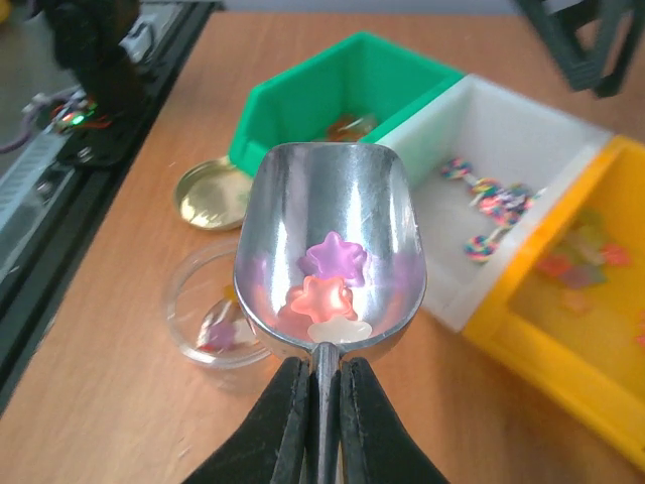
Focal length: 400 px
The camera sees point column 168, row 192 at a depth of 14.7 inches.
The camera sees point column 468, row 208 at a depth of 13.5 inches.
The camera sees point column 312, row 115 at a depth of 15.3 inches.
